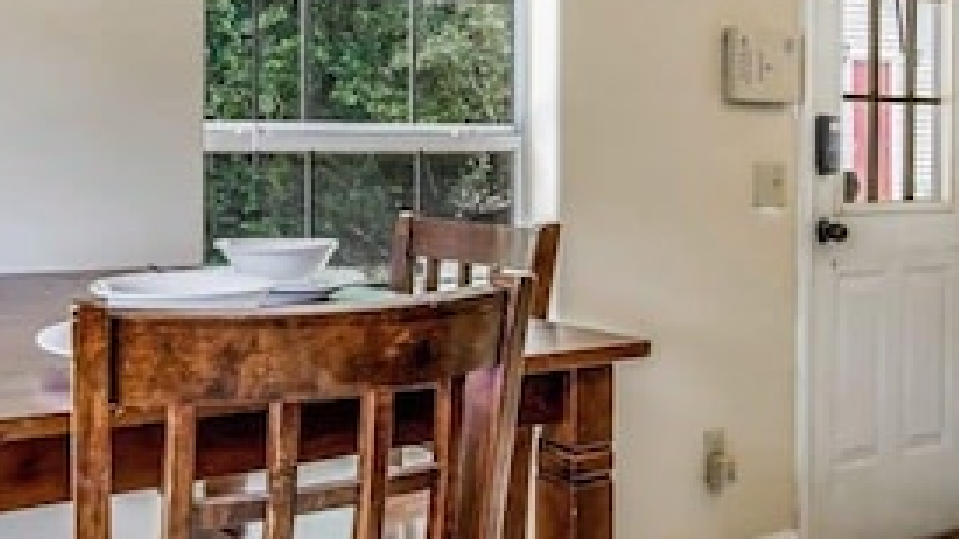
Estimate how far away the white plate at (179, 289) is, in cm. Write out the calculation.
Opposite edges: (89, 289), (269, 286)
Physical size: about 24.3 cm
Size in the image = sqrt((269 - 89)^2 + (289 - 286)^2) = 180 px
Focal length: about 1150 px
Depth = focal length * physical size / size in the image = 1150 * 24.3 / 180 = 155.2 cm
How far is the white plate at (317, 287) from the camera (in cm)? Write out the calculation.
Opposite edges: (269, 302), (362, 271)
Physical size: about 13.7 cm
Size in the image = sqrt((362 - 269)^2 + (302 - 271)^2) = 98 px
Depth = focal length * physical size / size in the image = 1150 * 13.7 / 98 = 160.8 cm
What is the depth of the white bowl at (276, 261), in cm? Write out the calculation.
Opposite edges: (214, 247), (339, 247)
Physical size: about 17.7 cm
Size in the image = 339 - 214 = 125 px
Depth = focal length * physical size / size in the image = 1150 * 17.7 / 125 = 162.8 cm
